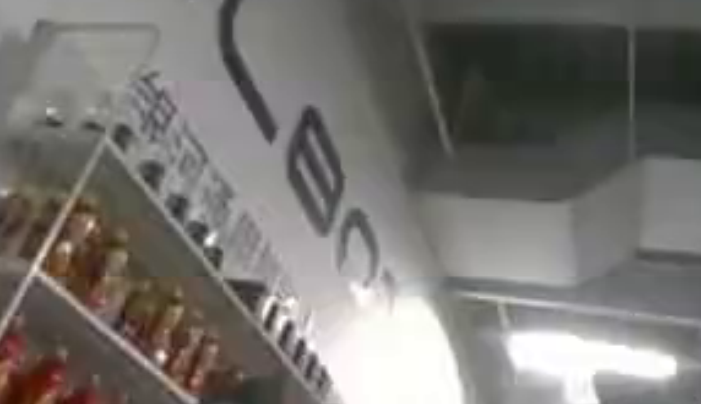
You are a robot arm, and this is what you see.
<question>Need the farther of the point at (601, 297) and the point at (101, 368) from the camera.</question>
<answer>point at (601, 297)</answer>
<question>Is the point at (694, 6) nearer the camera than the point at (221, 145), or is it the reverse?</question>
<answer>point at (221, 145)</answer>
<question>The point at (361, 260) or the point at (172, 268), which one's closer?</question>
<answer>point at (172, 268)</answer>
